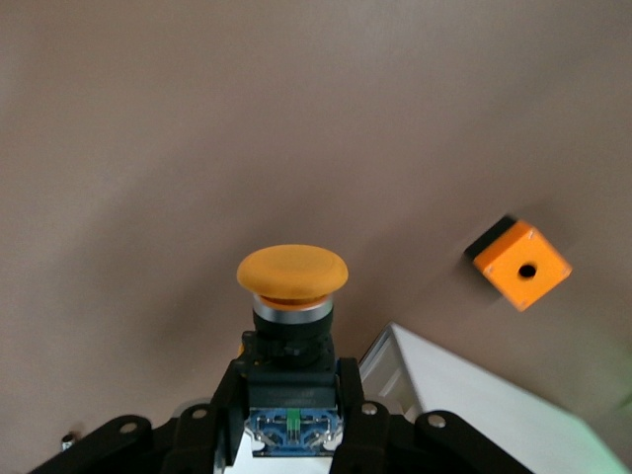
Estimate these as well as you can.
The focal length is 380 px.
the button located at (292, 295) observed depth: 127 mm.
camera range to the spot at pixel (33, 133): 450 mm.
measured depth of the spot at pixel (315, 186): 468 mm.
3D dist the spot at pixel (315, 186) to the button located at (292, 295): 351 mm.
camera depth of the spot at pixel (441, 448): 97 mm.
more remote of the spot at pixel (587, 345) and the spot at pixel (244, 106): The spot at pixel (587, 345).
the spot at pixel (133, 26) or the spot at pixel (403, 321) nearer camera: The spot at pixel (133, 26).
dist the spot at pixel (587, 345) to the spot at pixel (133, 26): 710 mm.
